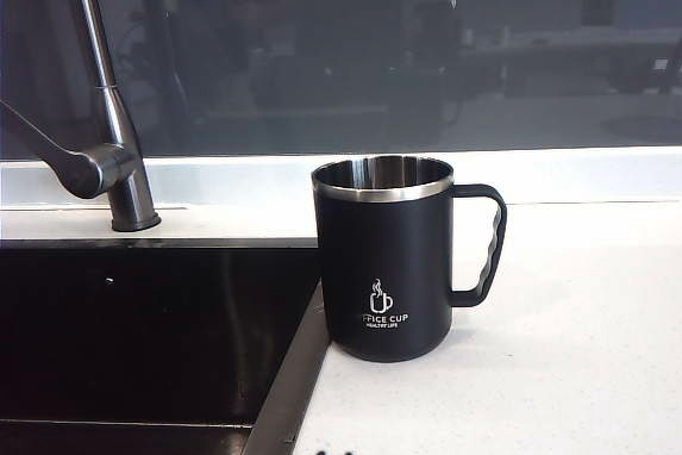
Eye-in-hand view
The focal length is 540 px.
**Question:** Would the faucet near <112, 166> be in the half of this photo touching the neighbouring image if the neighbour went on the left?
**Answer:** yes

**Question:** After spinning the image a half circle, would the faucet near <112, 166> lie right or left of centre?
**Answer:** right

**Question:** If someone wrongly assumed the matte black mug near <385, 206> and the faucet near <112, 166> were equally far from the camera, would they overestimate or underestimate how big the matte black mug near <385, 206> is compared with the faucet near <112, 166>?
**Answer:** overestimate

